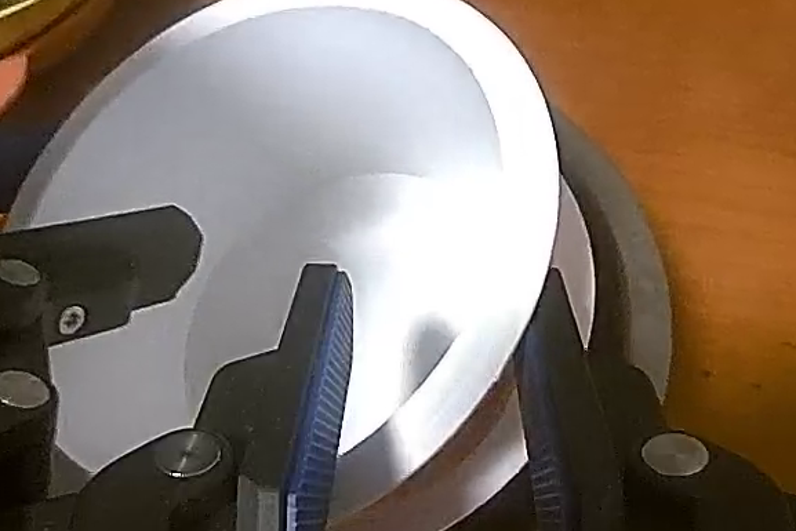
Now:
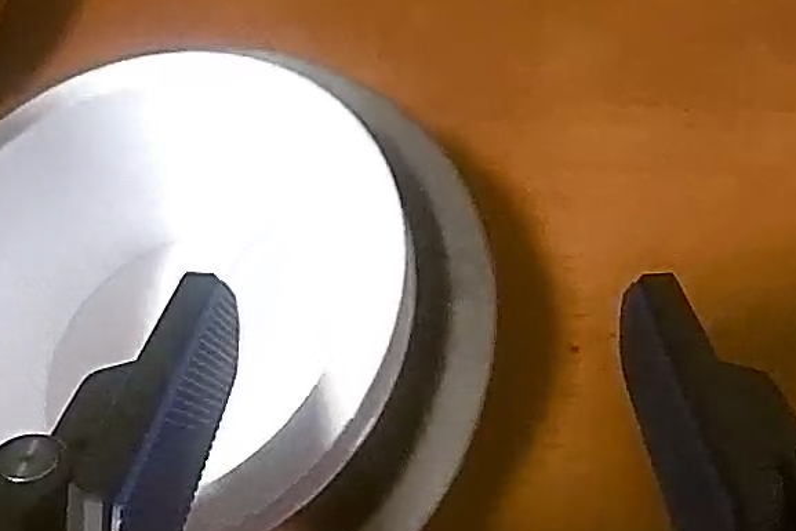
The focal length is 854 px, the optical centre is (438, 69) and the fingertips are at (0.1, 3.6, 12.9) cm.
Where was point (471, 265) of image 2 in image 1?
[650, 284]
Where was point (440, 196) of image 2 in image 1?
[615, 211]
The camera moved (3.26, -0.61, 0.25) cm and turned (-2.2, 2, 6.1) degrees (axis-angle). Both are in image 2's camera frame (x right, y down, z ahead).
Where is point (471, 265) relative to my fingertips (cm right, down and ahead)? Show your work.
Same point in image 1: (650, 284)
Lens distortion: small
Corrected for the turn = (650, 284) rotated by (2.2, -2, -6.1) degrees = (637, 226)
Shift in x = 637 − 471 = 166 px
Pixels from centre = 637 − 438 = 199 px
Depth = (focal length × move right − pixels from centre × move ahead) ÷ shift = (854 × 3.26 − 199 × 0.25) ÷ 166 = (2784.04 − 49.75) ÷ 166 = 2734.29 ÷ 166 = 16.5 cm
Right of the camera = (x − centre x) × depth ÷ focal length = (471 − 438) × 16.5 ÷ 854 = 0.6 cm
Down from the camera = (y − centre y) × depth ÷ focal length = (265 − 69) × 16.5 ÷ 854 = 3.8 cm
Offset = (right, down, depth) − fingertips = (0.6, 3.8, 16.5) − (0.1, 3.6, 12.9) = (0.5, 0.2, 3.6) cm
Between the fingers? no
